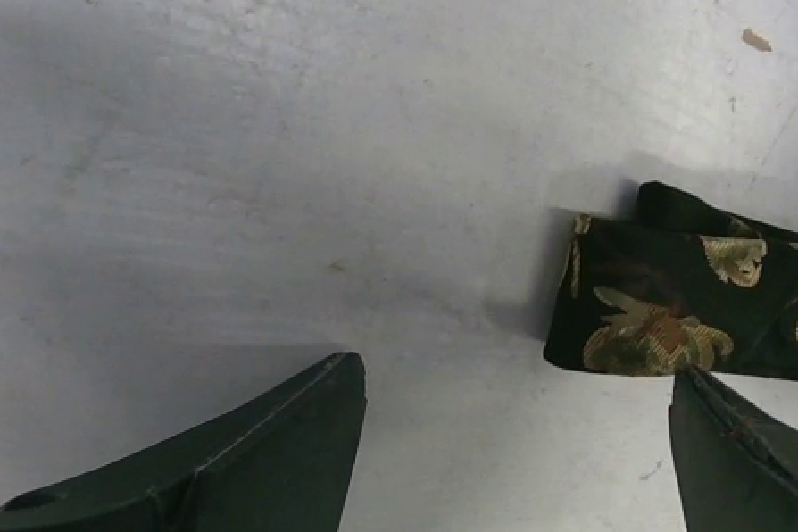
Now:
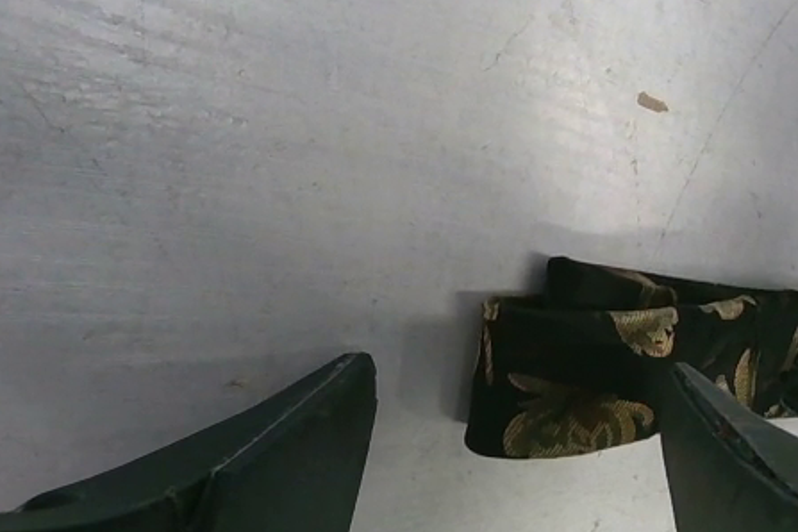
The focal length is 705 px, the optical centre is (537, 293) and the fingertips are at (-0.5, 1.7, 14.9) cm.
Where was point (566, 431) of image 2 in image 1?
[646, 349]
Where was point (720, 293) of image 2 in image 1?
out of view
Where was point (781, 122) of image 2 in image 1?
out of view
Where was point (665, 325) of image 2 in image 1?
[753, 256]
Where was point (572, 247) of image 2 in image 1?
[664, 177]
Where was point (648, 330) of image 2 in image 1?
[736, 258]
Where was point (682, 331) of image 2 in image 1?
[770, 264]
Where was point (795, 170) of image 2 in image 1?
out of view
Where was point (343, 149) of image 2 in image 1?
[456, 48]
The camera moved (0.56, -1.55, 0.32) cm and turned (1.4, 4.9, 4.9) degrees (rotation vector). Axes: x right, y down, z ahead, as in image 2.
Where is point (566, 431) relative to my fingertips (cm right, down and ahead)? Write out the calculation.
Same point in image 1: (646, 349)
Lens distortion: small
Corrected for the turn = (646, 349) rotated by (-1.4, -4.9, -4.9) degrees = (590, 359)
Disparity in y = 359 - 431 = -72 px
Pixels from centre = 359 - 293 = 66 px
Depth = (focal length · move down - pixels from centre · move ahead) / disparity = (705 · (-1.55) - 66 · 0.32) / (-72) = (-1092.75 - 21.12) / (-72) = -1113.87 / (-72) = 15.5 cm
Right of the camera = (x - centre x) · depth / focal length = (566 - 537) · 15.5 / 705 = 0.6 cm
Down from the camera = (y - centre y) · depth / focal length = (431 - 293) · 15.5 / 705 = 3.0 cm
Offset = (right, down, depth) - fingertips = (0.6, 3.0, 15.5) - (-0.5, 1.7, 14.9) = (1.1, 1.3, 0.6) cm
Would closing now pinch that exact spot? maybe
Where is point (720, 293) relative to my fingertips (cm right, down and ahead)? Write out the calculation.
Same point in image 1: out of view, so can't triangulate
Depth by eye ≈ 21.0 cm
Right of the camera = (x - centre x) · depth / focal length = (720 - 537) · 21.0 / 705 = 5.5 cm
Down from the camera = (y - centre y) · depth / focal length = (293 - 293) · 21.0 / 705 = 0.0 cm
Offset = (right, down, depth) - fingertips = (5.5, 0.0, 21.0) - (-0.5, 1.7, 14.9) = (6.0, -1.7, 6.1) cm
Would closing now pinch that exact spot? no
